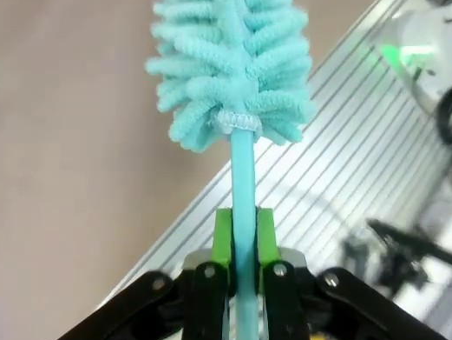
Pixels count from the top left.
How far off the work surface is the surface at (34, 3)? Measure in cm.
0.0
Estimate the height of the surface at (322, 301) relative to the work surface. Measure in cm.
30.8
